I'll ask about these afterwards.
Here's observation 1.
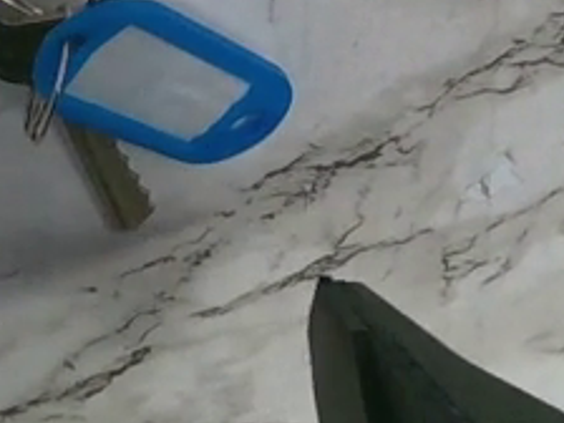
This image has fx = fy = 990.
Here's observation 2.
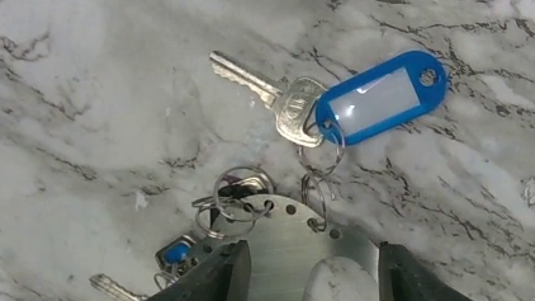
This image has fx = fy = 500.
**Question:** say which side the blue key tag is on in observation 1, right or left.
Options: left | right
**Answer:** left

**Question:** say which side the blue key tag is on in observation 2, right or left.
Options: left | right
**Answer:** right

